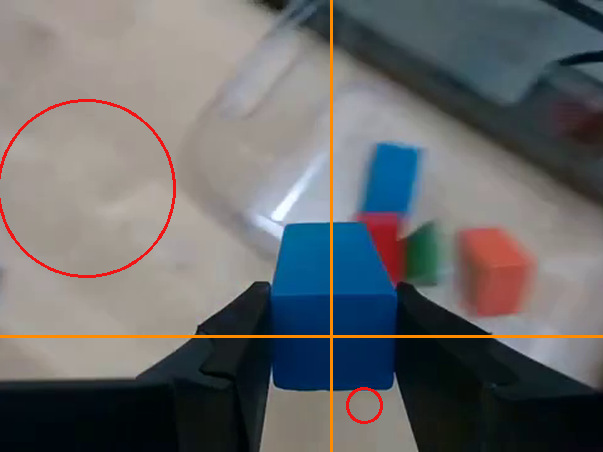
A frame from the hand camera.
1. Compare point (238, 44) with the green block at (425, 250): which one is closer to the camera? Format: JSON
{"result": "green block at (425, 250)"}
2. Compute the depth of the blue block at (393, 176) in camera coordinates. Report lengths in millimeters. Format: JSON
{"result_mm": 268}
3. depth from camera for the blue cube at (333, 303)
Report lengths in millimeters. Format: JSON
{"result_mm": 94}
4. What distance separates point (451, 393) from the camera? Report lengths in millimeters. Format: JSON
{"result_mm": 70}
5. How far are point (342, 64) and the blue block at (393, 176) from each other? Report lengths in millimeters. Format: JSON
{"result_mm": 107}
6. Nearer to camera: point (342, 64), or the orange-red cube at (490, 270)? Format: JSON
{"result": "orange-red cube at (490, 270)"}
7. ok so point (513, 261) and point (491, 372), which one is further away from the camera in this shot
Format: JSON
{"result": "point (513, 261)"}
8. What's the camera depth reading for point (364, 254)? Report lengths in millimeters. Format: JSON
{"result_mm": 116}
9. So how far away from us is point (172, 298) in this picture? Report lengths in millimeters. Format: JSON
{"result_mm": 268}
